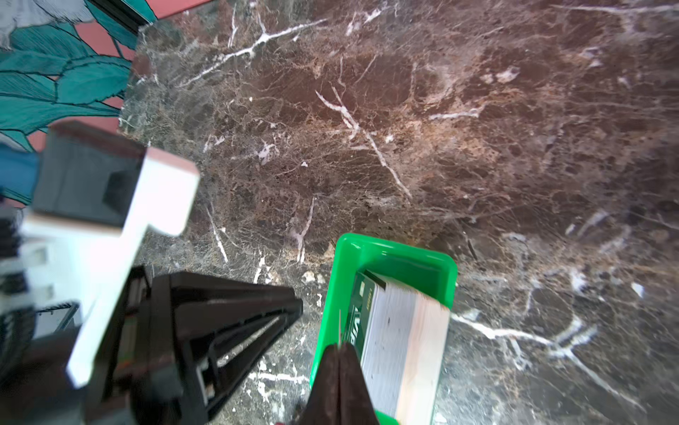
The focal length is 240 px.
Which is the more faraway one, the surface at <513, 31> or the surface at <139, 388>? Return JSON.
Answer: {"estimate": "surface at <513, 31>"}
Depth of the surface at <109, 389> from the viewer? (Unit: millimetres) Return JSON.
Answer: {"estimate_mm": 90}
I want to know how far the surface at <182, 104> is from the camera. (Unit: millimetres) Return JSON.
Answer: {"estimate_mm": 399}
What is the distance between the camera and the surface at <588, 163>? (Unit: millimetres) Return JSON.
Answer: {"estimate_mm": 178}
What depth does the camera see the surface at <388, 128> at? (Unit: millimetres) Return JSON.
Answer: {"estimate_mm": 246}
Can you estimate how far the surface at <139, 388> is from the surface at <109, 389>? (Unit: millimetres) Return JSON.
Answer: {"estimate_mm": 10}
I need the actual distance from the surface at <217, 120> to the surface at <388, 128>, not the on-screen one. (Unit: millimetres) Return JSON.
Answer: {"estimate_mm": 263}
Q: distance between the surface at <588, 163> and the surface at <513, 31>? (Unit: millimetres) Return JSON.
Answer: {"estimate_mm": 125}
